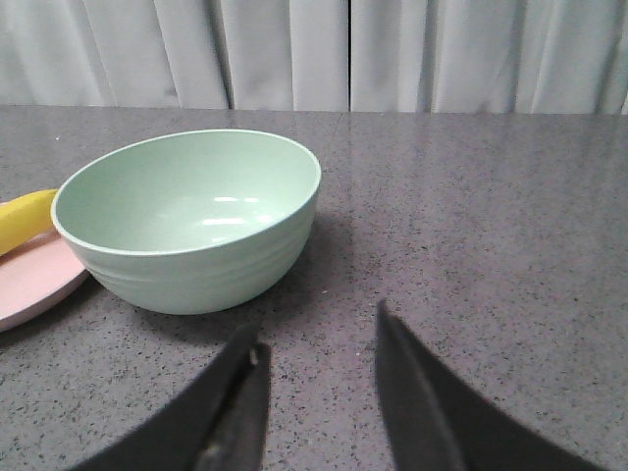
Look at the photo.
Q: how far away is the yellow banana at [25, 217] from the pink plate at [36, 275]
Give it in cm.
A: Around 6 centimetres
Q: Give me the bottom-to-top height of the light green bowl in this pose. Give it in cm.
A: Around 10 centimetres
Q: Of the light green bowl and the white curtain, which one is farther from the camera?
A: The white curtain
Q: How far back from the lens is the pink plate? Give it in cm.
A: Around 43 centimetres
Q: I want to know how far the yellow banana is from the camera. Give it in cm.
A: Around 46 centimetres
